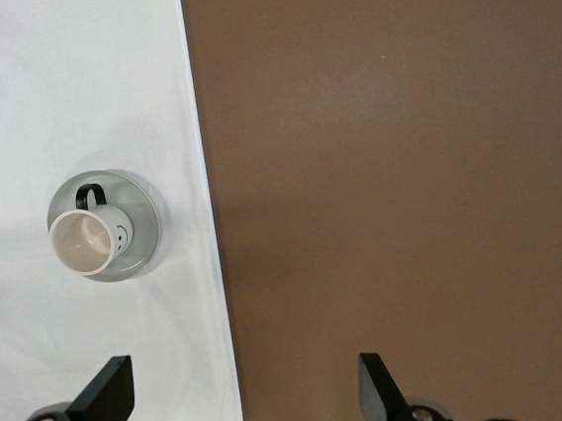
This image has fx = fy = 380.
distance camera the spot at pixel (136, 216)
Answer in a sentence. Answer: It's 608 mm away.
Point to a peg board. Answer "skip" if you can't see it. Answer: skip
How far does the spot at pixel (459, 119) lie from the point of view of this shot? Tell me briefly. Answer: About 572 mm.
distance from camera to the gray plate? Answer in a sentence. Answer "skip" if you can't see it. Answer: The gray plate sits about 610 mm away.
